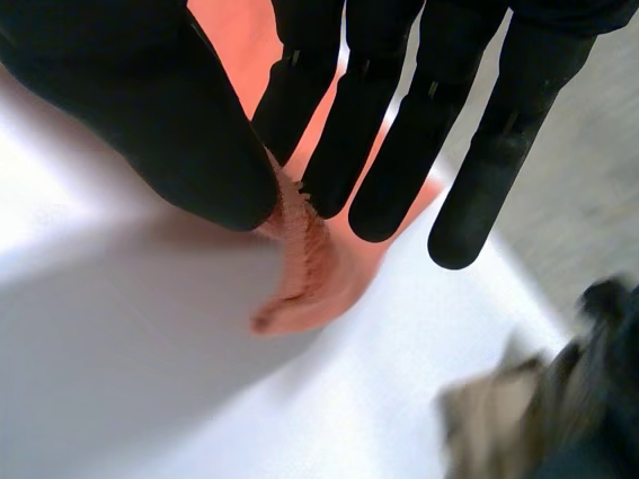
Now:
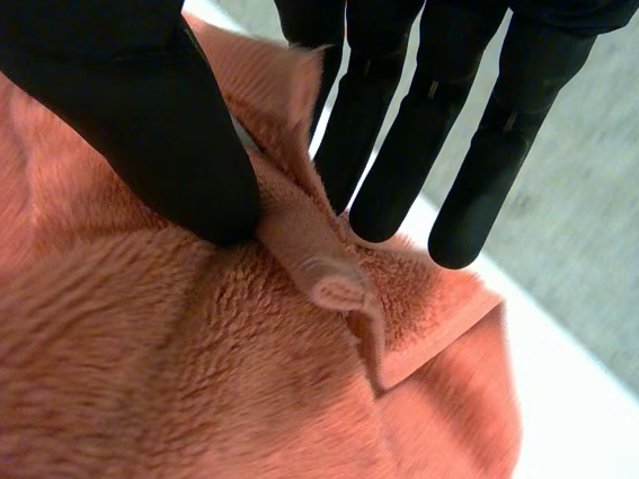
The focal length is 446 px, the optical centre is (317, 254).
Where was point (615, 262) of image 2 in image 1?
[548, 148]
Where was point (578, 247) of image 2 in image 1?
hidden
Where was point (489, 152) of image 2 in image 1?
on the gripper
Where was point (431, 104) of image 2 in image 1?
on the gripper
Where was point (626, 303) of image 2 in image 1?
[548, 187]
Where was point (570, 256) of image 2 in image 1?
hidden
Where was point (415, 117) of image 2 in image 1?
on the gripper
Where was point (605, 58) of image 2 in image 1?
out of view
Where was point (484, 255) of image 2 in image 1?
hidden
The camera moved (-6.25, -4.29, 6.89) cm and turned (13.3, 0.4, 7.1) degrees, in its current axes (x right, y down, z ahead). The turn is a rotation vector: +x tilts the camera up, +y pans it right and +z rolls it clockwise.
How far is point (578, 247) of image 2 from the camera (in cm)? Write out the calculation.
Match in image 1: hidden, so can't triangulate
Depth by eye ≈ 49.1 cm
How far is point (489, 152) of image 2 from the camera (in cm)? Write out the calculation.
Match in image 1: it moves with the camera, so can't triangulate
Depth by eye ≈ 12.7 cm
